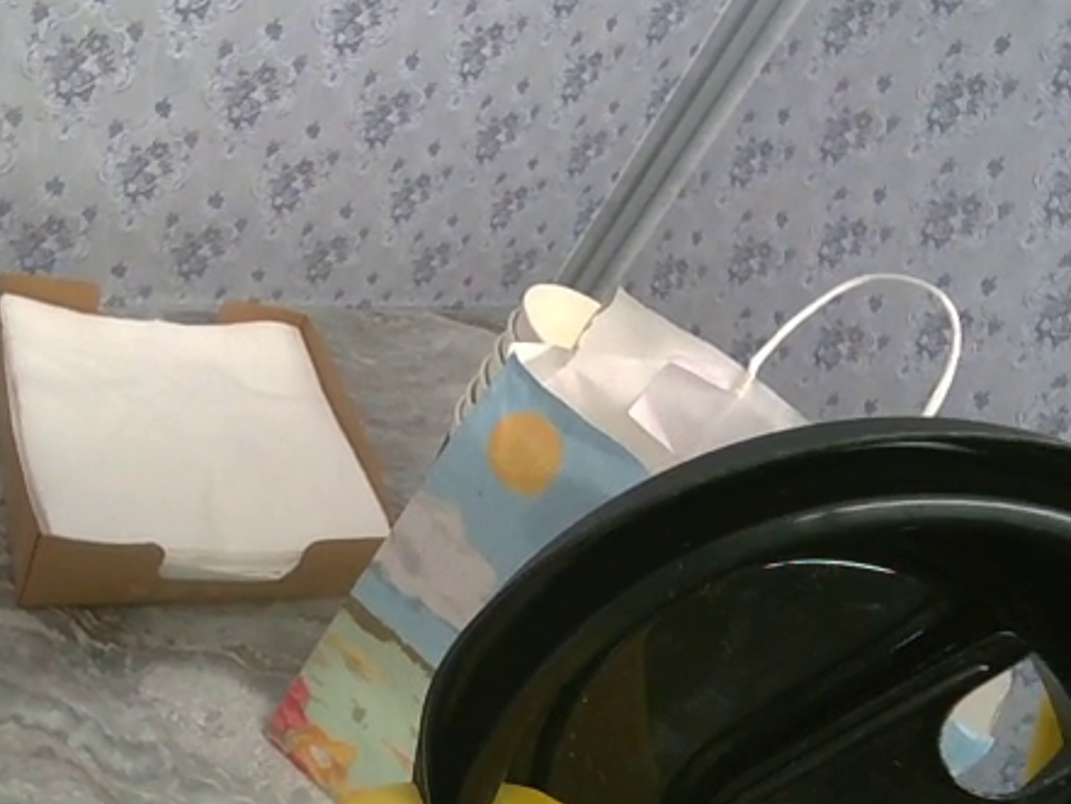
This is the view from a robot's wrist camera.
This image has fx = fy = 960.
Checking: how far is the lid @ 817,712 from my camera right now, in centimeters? 10.9
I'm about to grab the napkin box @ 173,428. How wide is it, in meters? 0.219
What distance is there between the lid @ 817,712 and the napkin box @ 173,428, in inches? 19.8
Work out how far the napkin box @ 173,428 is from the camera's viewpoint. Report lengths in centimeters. 56.7
